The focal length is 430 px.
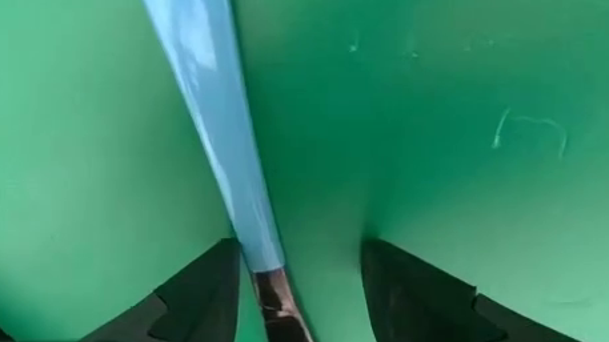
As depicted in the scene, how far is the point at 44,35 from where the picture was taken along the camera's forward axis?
0.09 metres

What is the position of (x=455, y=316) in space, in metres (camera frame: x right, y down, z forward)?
(0.023, 0.023, 0.069)

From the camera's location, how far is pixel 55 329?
0.12 m

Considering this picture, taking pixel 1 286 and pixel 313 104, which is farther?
pixel 1 286

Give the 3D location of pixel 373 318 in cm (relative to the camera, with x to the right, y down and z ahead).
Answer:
(1.6, 3.4, 9.9)

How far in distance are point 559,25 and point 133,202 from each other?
0.330 ft

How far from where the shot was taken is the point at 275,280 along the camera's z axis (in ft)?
0.36

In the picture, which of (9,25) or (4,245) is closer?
(9,25)

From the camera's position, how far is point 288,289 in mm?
112

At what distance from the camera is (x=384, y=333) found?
0.09 meters

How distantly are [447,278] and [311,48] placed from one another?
5.3 centimetres

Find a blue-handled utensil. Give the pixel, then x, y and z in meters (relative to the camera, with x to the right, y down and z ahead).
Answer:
(217, 104), at (-0.019, -0.014, 0.092)

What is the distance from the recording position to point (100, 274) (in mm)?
114

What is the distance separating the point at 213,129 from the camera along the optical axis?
9.4cm

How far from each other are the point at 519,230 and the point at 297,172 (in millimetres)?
54

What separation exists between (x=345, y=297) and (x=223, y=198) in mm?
42

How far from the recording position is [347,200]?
0.339 ft
